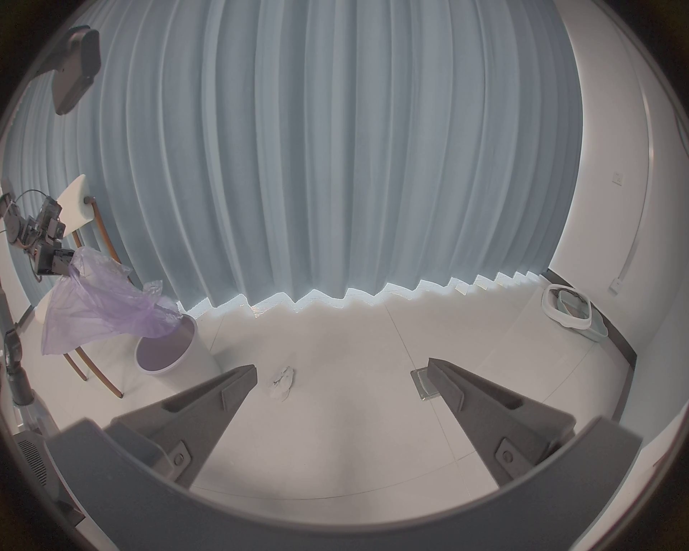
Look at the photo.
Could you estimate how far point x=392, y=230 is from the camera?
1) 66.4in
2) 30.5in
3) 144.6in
2

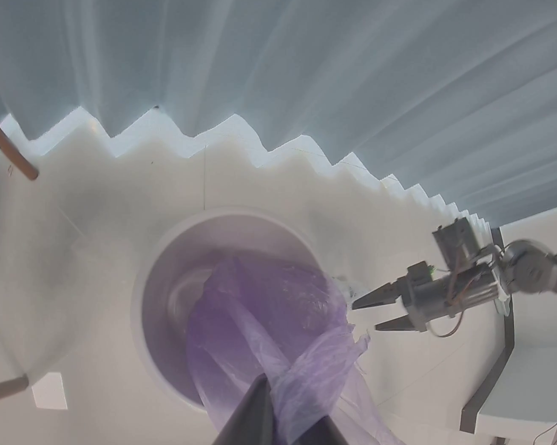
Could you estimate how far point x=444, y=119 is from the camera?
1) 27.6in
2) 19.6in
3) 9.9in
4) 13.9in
2

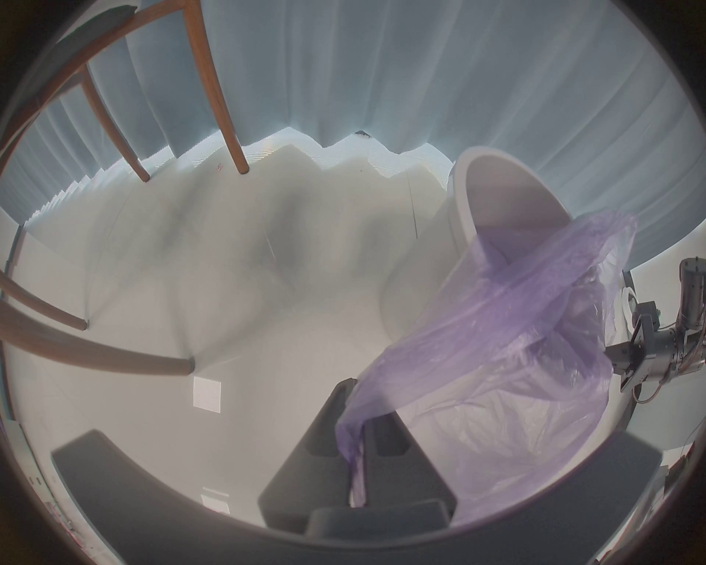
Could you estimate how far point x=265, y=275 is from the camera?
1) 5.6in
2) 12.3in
2

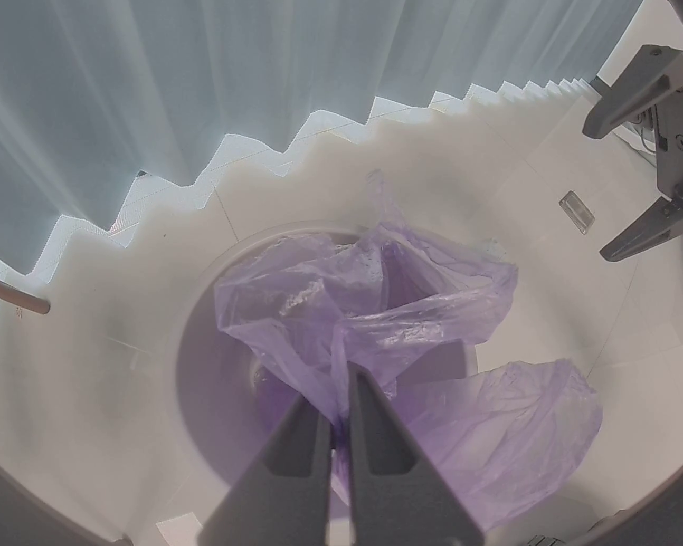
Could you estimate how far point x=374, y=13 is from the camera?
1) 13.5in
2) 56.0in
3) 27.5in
1

